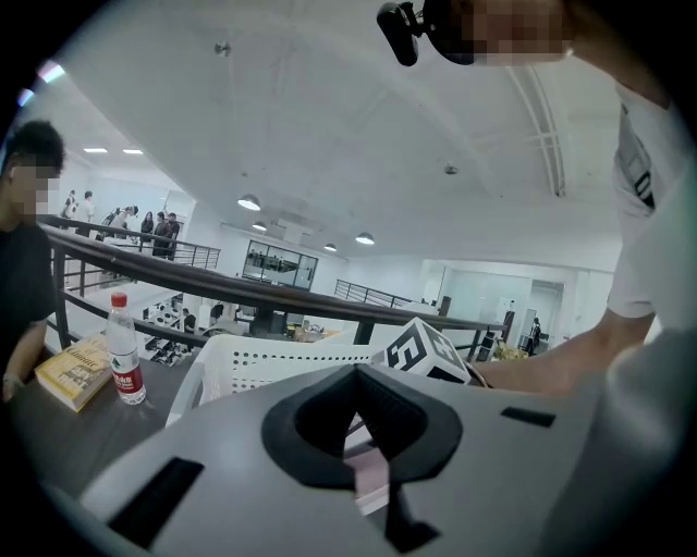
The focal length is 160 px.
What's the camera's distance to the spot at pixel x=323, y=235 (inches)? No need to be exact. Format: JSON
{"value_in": 239}

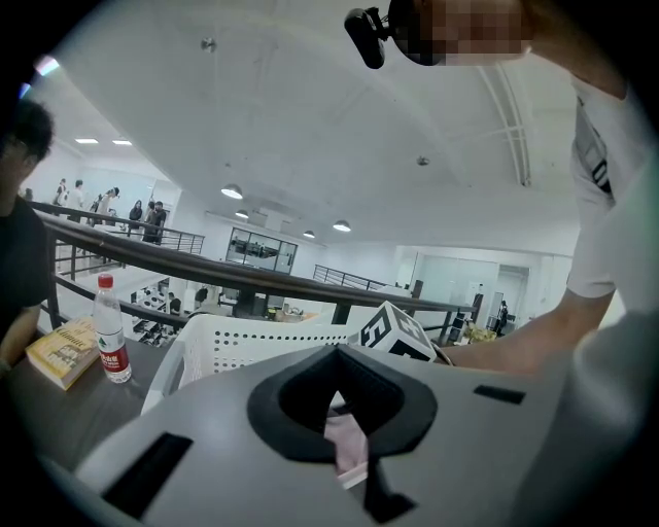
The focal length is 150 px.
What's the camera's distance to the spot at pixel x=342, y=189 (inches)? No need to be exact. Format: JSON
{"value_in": 154}

